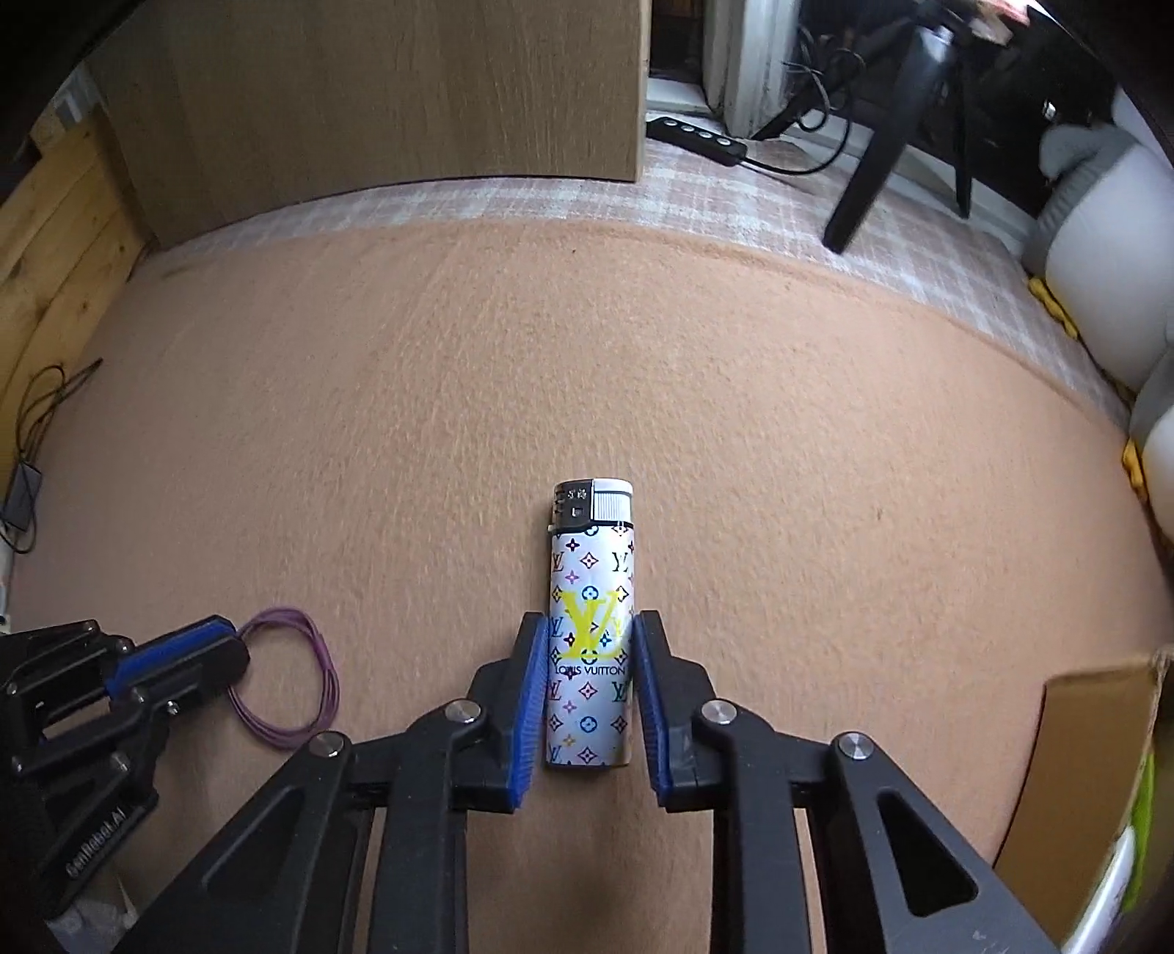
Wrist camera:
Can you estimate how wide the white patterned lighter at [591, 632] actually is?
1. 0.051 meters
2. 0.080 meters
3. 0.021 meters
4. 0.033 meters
3
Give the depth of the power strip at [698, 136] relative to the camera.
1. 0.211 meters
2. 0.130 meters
1
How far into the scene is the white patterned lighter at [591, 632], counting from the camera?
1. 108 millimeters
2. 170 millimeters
1
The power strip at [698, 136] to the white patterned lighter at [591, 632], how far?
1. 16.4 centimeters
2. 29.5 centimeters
2
